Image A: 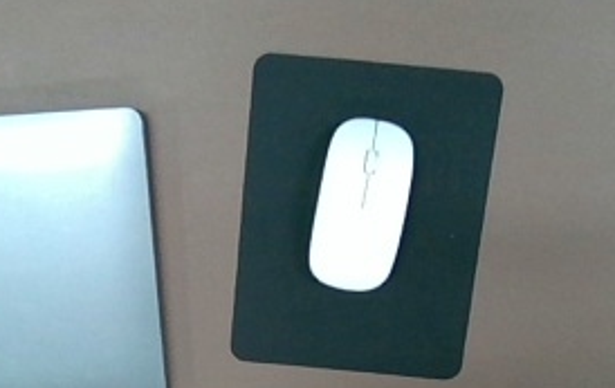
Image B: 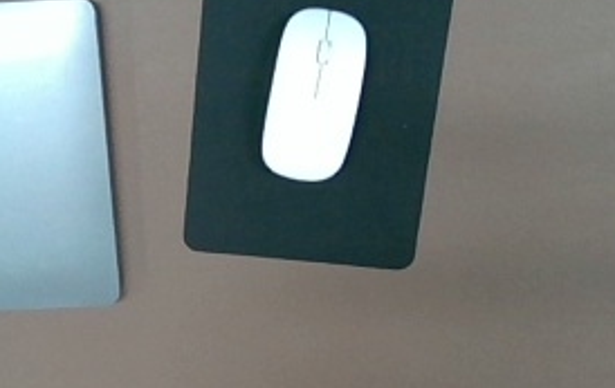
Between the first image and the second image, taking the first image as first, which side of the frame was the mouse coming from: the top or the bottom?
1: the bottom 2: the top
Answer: 1
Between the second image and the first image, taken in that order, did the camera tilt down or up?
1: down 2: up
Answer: 2
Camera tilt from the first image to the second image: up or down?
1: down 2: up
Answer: 1
